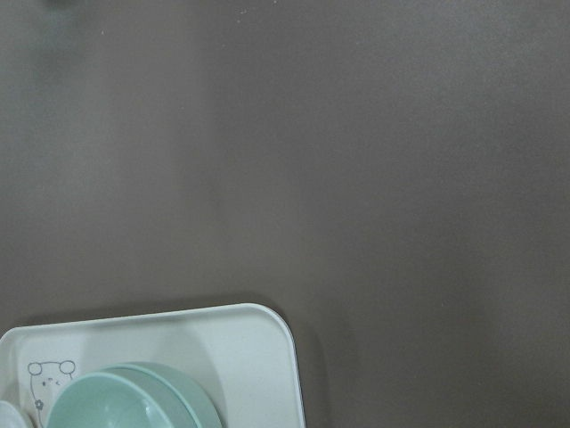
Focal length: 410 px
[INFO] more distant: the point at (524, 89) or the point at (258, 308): The point at (258, 308)
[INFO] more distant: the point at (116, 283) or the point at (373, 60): The point at (116, 283)
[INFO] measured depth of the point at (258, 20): 33.1 cm
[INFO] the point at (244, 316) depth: 31.8 cm
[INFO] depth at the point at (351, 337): 29.2 cm
